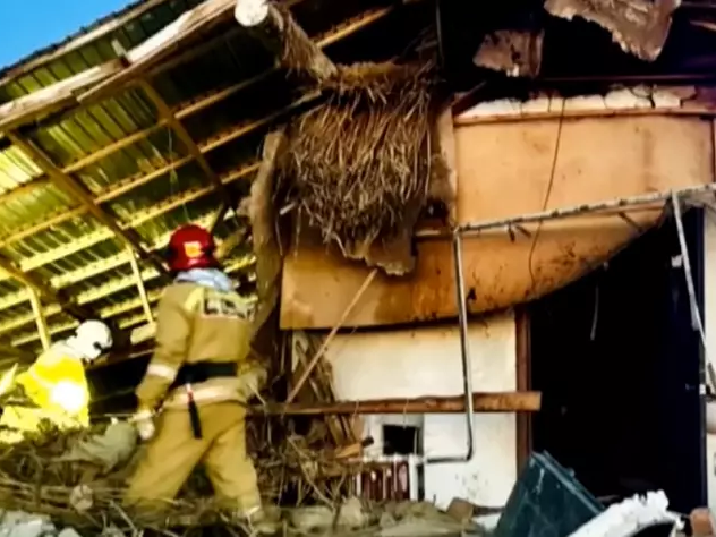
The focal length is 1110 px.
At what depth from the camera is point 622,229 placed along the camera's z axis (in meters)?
6.20

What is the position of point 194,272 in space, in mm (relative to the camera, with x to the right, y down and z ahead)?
(-895, 22, 6021)

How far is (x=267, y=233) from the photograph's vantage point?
6.78m

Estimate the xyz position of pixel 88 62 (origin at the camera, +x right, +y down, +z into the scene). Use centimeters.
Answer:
(-159, -121, 647)

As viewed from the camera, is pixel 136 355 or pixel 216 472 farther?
pixel 136 355

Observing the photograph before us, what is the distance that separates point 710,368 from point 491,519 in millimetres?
1670

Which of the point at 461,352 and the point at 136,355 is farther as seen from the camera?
the point at 136,355

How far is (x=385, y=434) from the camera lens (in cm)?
675

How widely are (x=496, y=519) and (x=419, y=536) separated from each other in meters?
0.93

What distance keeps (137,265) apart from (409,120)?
135 inches

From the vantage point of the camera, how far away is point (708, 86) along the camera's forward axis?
6500mm

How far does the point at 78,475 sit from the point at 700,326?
363 cm

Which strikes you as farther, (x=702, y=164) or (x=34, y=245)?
(x=34, y=245)

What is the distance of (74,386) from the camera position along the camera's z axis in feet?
25.1

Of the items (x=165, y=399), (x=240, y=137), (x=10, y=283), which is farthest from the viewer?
(x=10, y=283)

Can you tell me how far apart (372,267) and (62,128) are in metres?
2.11

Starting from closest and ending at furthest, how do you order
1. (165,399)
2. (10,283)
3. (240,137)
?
(165,399)
(240,137)
(10,283)

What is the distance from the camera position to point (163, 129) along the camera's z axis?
23.1ft

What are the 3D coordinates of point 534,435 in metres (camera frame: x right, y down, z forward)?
(1.20, 1.14, 7.58)

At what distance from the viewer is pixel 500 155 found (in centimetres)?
658

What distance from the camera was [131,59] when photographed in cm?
586

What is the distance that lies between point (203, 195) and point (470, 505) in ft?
10.5

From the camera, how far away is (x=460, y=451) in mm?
6465
